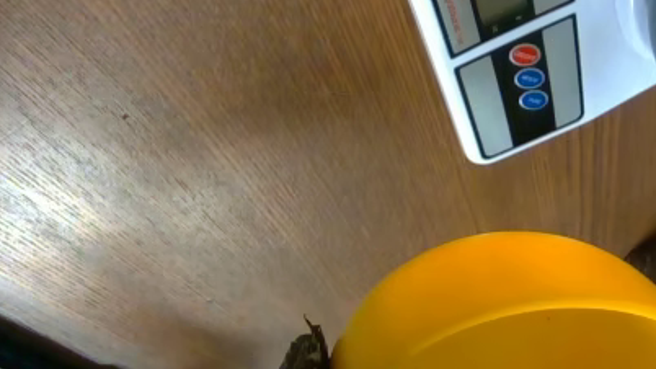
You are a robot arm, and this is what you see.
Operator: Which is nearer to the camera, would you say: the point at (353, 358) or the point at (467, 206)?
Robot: The point at (353, 358) is closest.
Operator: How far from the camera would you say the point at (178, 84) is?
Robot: Looks like 8.5 inches.
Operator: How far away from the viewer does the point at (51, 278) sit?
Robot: The camera is 10.6 inches from the point at (51, 278).
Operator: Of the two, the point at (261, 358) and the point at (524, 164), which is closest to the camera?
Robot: The point at (524, 164).
